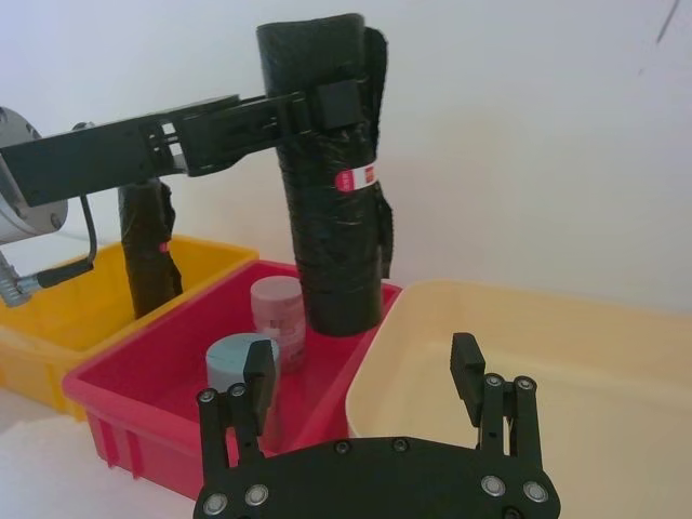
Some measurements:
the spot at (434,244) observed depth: 497 mm
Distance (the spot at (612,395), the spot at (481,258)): 182 mm
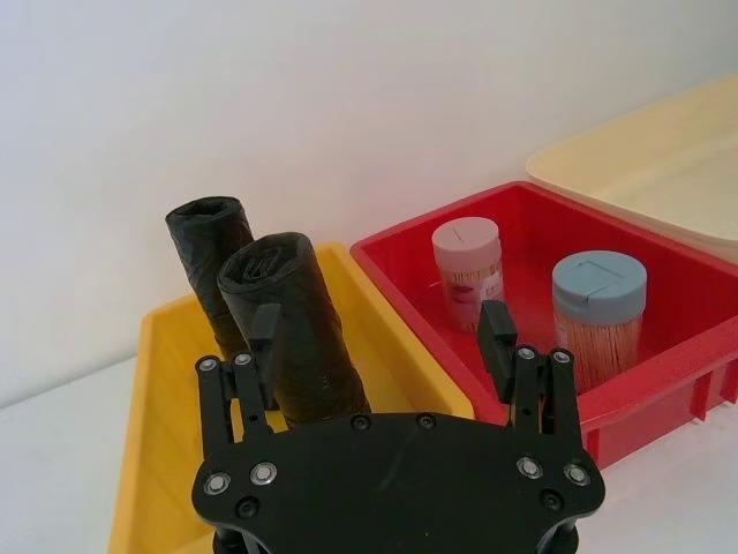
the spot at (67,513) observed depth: 330 mm
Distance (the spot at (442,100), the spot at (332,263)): 212 mm
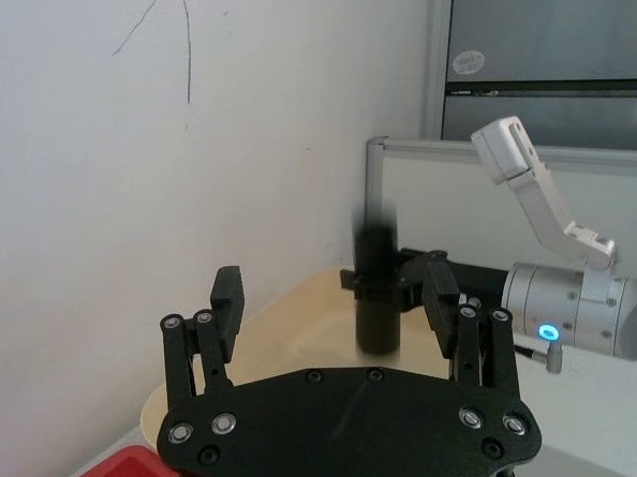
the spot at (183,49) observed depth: 398 mm
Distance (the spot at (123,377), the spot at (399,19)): 778 mm
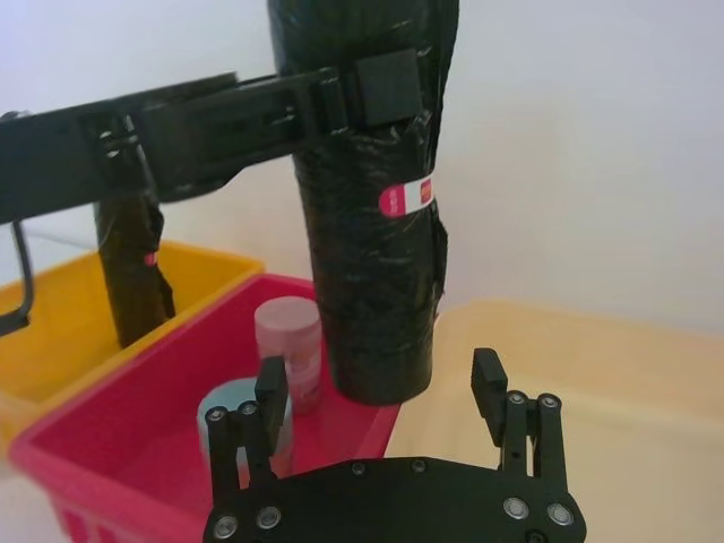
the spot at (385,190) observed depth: 153 mm
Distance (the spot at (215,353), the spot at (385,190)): 268 mm
